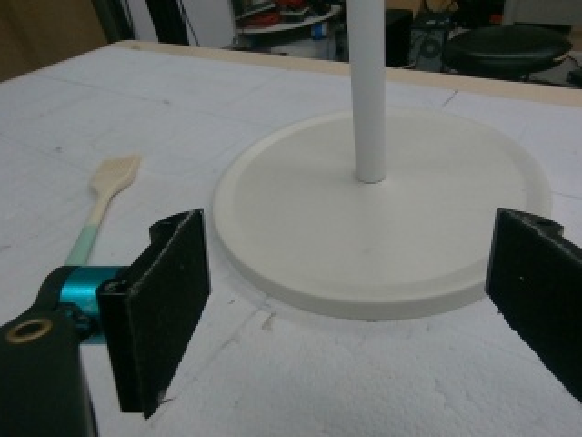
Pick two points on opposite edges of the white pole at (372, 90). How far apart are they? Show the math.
Actual size ≈ 1.7 cm
Endpoints: (354, 92), (385, 90)
Size in the image = √((385 - 354)² + (92 - 90)²) = 31 px
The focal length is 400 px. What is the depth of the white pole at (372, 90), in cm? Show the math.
Distance from the camera = focal length · actual size / size in the image = 400 · 1.7 / 31 = 21.9 cm
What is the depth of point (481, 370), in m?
0.159
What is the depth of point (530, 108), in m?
0.323
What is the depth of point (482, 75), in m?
1.010
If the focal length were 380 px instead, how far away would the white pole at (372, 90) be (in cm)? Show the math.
Distance from the camera = focal length · actual size / size in the image = 380 · 1.7 / 31 = 20.8 cm
